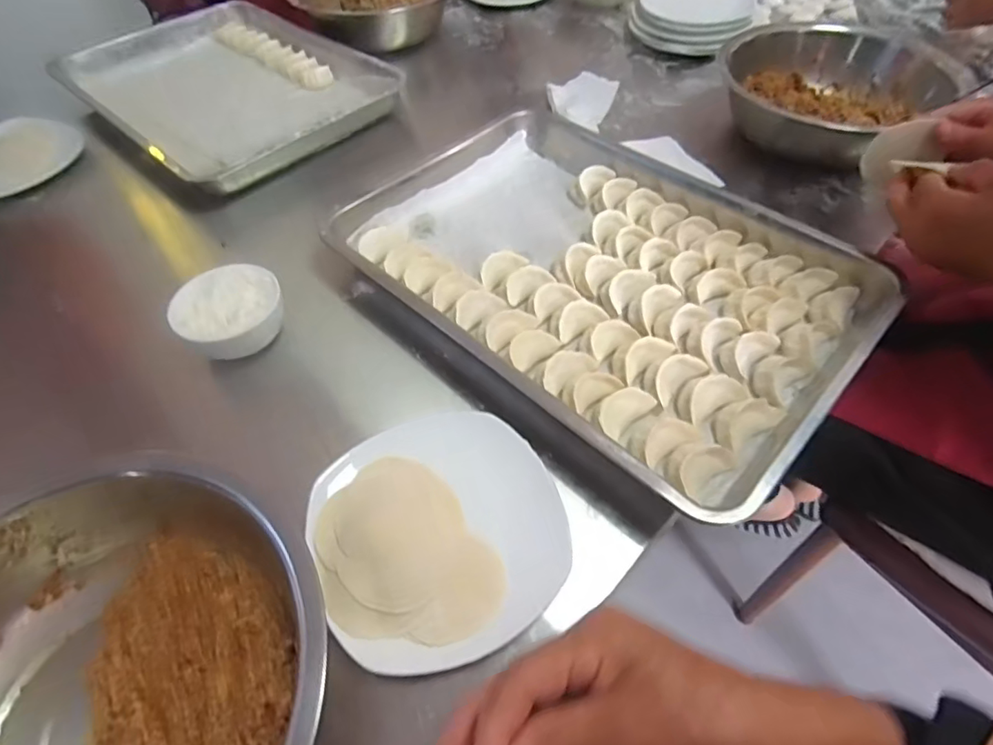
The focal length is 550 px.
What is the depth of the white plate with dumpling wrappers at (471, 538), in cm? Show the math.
Opposite edges: (306, 543), (572, 543)
True size ≈ 18.8 cm
Size in pixels = 572 - 306 = 266 px
Depth = focal length * true size / size in pixels = 550 * 18.8 / 266 = 38.9 cm
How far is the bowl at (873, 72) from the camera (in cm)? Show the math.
Opposite edges: (721, 49), (963, 92)
True size ≈ 32.2 cm
Size in pixels = sqrt((963 - 721)^2 + (92 - 49)^2) = 246 px
Depth = focal length * true size / size in pixels = 550 * 32.2 / 246 = 72.0 cm
